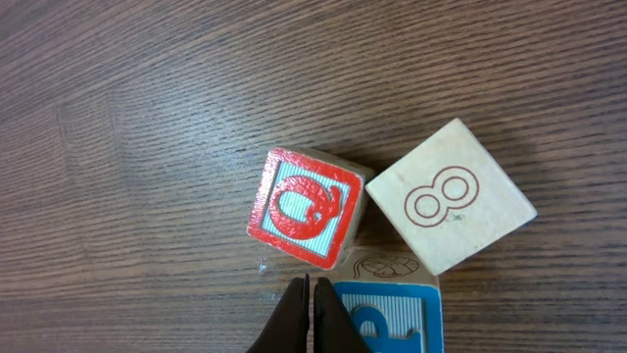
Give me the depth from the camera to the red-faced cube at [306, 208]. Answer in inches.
3.6in
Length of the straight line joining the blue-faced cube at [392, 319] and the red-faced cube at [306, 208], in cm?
3.8cm
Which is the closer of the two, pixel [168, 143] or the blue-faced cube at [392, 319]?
The blue-faced cube at [392, 319]
